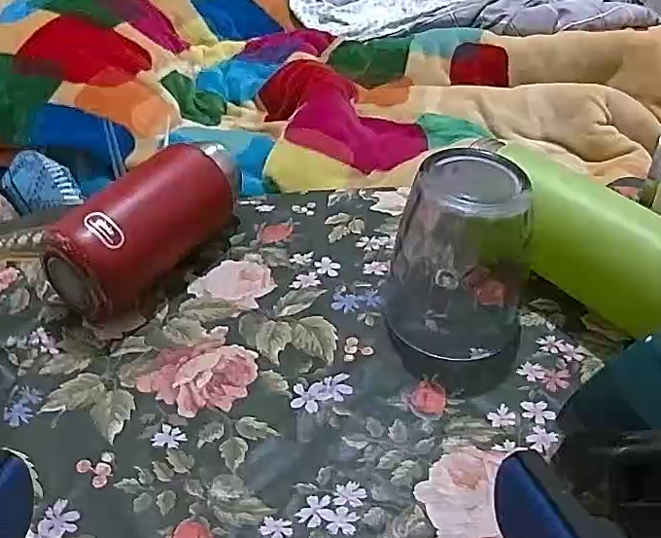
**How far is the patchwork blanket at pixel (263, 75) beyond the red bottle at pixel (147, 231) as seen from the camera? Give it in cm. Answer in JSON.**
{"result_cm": 49.3}

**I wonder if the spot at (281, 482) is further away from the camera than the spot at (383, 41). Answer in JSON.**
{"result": false}

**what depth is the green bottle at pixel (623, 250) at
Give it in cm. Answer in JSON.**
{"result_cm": 27.4}

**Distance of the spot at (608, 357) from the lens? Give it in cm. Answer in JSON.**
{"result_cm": 28.7}

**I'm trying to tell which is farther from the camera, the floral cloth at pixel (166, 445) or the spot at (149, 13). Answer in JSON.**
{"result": "spot at (149, 13)"}

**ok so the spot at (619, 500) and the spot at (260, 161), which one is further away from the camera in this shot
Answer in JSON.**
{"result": "spot at (260, 161)"}

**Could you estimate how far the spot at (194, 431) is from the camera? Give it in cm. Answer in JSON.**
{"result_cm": 25.5}

